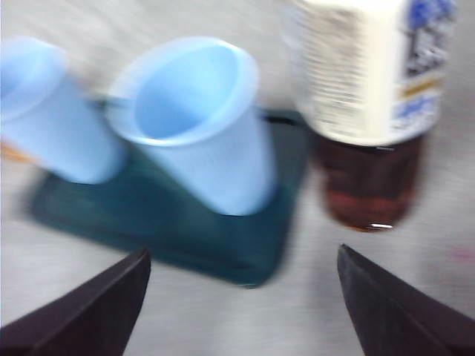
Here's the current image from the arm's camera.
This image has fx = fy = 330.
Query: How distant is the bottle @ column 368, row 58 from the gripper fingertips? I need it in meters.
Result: 0.082
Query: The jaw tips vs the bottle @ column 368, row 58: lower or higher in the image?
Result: lower
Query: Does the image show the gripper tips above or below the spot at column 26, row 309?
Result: above
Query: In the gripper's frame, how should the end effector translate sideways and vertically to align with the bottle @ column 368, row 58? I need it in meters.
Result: right 0.042, then up 0.068
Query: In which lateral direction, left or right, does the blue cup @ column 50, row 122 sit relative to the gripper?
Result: left
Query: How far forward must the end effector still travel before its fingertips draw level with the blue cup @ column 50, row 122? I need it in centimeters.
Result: 14.8
